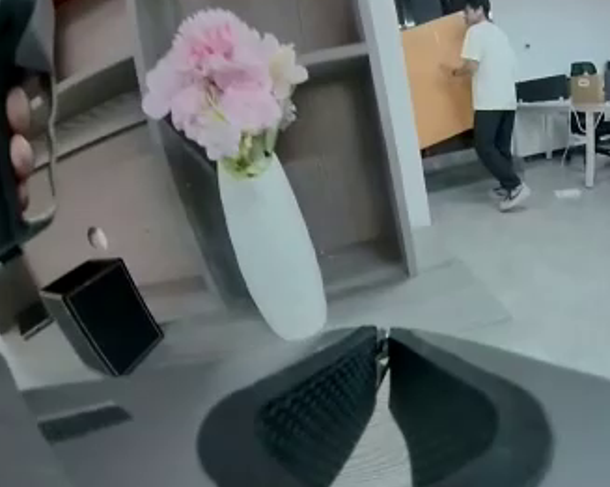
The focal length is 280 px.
| depth order the spot at pixel (332, 133) vs the spot at pixel (271, 280) - farther | spot at pixel (332, 133) |
| depth order the spot at pixel (176, 209) vs the spot at pixel (418, 323) - farther | spot at pixel (176, 209) |
| depth order the spot at pixel (301, 170) vs the spot at pixel (476, 234) - farther | spot at pixel (476, 234) |
| the spot at pixel (541, 275) z distance from camera (centimeters) | 108.9 |
